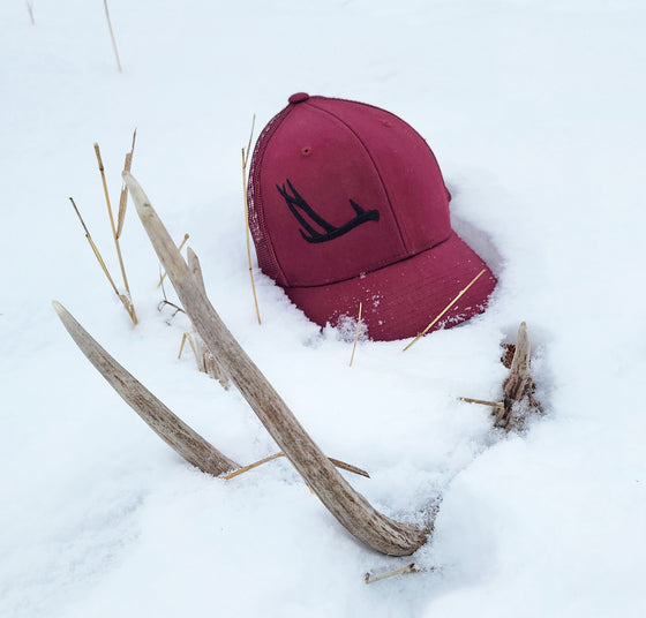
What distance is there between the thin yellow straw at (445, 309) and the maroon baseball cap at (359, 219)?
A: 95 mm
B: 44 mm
A
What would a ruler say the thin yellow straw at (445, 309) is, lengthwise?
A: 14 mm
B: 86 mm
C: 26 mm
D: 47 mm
B
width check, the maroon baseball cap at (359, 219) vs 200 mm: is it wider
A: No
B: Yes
A
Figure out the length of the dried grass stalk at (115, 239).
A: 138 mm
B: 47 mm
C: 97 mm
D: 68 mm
A
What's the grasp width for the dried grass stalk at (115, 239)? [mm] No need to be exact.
3 mm
